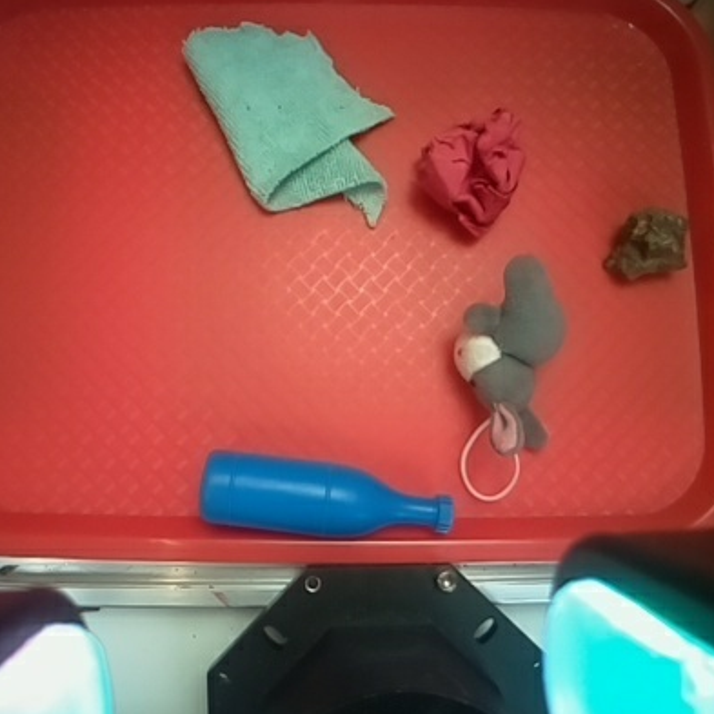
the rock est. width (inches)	1.3
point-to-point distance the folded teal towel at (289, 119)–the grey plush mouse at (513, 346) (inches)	6.3
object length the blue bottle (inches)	4.5
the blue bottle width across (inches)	1.3
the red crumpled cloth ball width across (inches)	2.0
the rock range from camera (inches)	11.2
